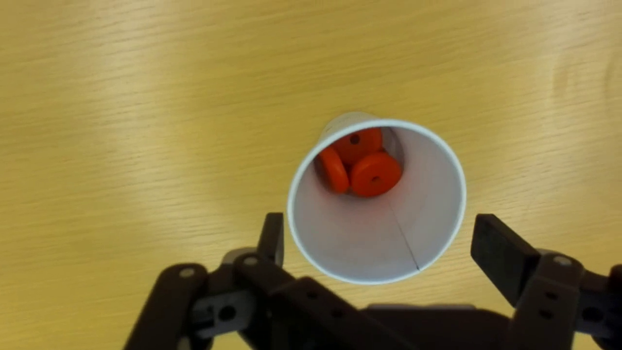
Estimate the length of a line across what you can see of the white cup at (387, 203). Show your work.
Real size ≈ 8.8 cm
Opposite edges: (291, 184), (462, 219)
Size in the image = √((462 - 291)² + (219 - 184)²) = 175 px
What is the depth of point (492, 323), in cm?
9.0
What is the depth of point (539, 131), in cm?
27.2
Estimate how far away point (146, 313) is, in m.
0.091
